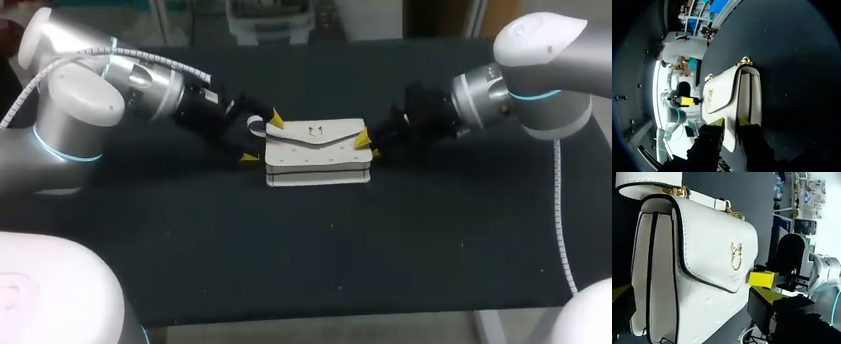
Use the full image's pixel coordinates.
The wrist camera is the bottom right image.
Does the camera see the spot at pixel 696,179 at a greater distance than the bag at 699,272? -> yes
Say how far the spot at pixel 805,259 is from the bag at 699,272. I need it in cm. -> 27.4 cm
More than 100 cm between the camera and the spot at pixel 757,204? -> no
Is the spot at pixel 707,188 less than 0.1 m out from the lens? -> no
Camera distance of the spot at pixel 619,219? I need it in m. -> 0.110 m
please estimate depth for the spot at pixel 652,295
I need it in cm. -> 11.9 cm
